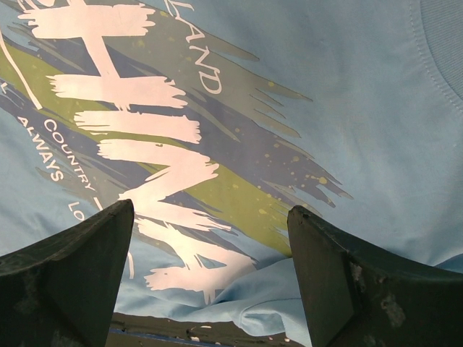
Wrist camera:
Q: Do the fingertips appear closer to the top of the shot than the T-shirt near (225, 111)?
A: No.
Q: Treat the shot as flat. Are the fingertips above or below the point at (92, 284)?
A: Above.
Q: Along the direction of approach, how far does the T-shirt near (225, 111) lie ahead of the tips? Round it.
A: About 3 inches.
